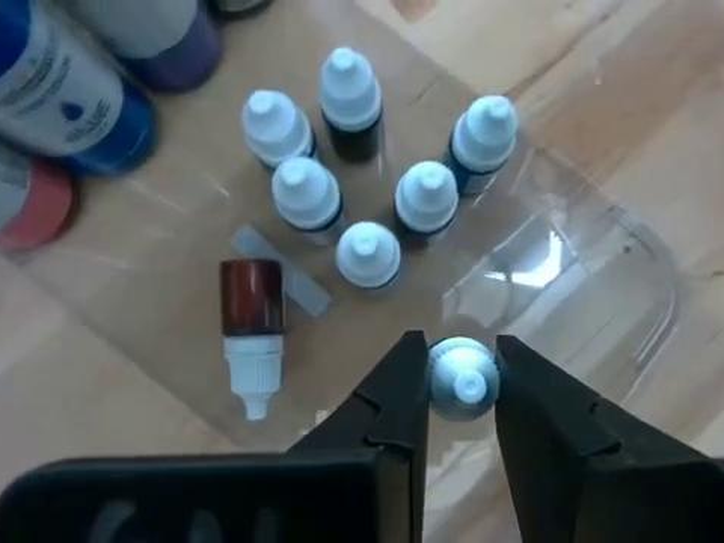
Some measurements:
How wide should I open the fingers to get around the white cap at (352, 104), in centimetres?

About 1.6 cm.

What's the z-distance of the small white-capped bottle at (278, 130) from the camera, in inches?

About 5.1 in.

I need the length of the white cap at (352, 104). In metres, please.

About 0.023 m.

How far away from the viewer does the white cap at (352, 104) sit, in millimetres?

About 135 mm.

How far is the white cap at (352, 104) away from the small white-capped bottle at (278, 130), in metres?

About 0.022 m.

